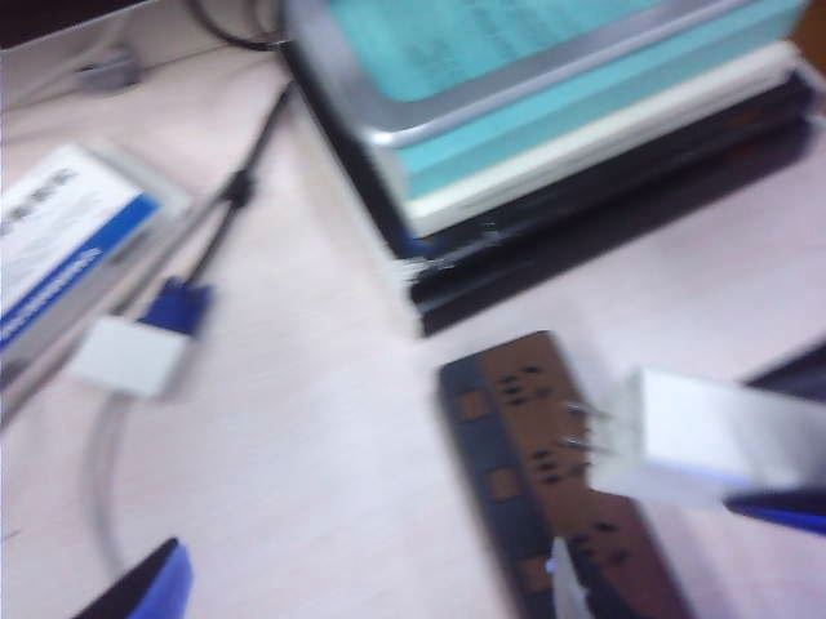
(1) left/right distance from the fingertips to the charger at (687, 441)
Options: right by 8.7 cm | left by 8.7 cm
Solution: right by 8.7 cm
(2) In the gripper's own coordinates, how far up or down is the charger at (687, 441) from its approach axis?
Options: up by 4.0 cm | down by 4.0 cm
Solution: down by 4.0 cm
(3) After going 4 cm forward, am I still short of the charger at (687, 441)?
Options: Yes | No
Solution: Yes
